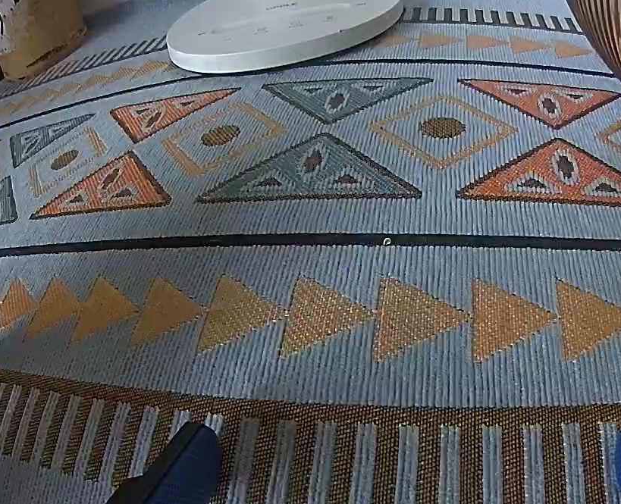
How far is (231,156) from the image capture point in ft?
0.654

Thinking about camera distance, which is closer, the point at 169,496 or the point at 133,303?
the point at 169,496

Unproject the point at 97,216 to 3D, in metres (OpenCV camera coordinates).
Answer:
(-0.096, -0.017, 0.193)

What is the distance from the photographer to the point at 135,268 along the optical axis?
166 millimetres

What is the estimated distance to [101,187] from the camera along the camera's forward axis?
8.15 inches

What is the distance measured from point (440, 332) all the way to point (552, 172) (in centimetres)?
8.5

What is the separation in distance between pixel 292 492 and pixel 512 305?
8.1cm

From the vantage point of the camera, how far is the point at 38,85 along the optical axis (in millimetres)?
343

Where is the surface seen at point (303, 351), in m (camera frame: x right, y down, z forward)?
(-0.002, 0.028, 0.131)

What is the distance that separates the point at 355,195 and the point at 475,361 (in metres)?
0.076

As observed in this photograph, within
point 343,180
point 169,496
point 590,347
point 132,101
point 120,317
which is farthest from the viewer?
point 132,101

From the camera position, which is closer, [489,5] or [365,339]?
[365,339]

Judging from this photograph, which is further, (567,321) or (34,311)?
(34,311)

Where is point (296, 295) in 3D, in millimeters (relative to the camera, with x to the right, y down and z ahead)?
(-5, 13, 144)

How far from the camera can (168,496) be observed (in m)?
0.082

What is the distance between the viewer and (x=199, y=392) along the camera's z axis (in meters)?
0.128

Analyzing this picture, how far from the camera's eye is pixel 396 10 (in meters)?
0.257

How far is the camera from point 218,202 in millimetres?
180

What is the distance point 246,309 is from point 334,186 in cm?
5.9

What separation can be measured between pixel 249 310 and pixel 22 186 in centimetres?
18.2

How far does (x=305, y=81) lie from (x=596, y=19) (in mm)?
144

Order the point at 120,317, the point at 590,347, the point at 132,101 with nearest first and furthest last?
the point at 590,347
the point at 120,317
the point at 132,101

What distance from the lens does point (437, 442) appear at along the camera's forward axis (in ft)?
0.347
